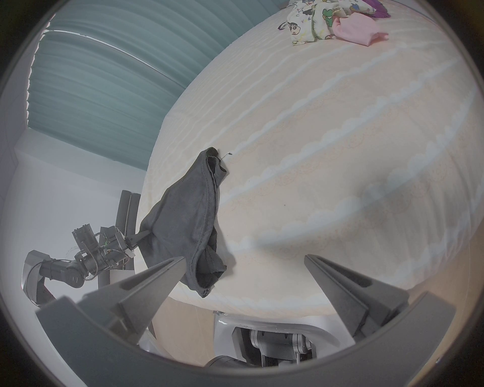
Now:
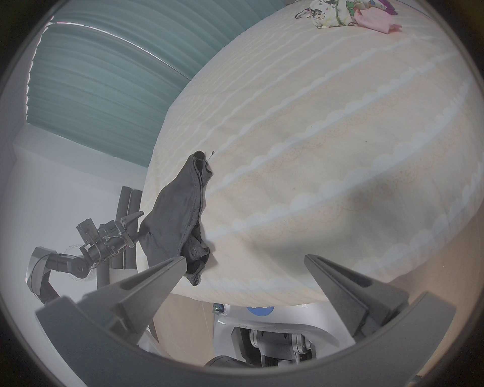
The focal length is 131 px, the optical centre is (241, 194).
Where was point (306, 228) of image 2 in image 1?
[231, 266]
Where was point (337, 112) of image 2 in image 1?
[271, 168]
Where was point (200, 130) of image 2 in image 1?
[181, 158]
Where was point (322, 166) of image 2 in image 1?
[246, 221]
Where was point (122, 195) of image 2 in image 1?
[122, 199]
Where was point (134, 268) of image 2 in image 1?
[133, 270]
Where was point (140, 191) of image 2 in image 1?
[139, 195]
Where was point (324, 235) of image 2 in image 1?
[240, 274]
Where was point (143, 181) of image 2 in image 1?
[141, 186]
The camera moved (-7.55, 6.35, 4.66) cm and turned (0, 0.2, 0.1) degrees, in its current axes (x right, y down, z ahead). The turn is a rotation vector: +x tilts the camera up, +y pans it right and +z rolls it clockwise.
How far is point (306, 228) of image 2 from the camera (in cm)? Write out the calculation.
Same point in image 1: (231, 266)
Lens distortion: too large to triangulate
Depth by eye ≈ 11.4 cm
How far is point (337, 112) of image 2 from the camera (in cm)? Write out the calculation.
Same point in image 1: (271, 168)
Lens distortion: too large to triangulate
Depth by eye ≈ 11.7 cm
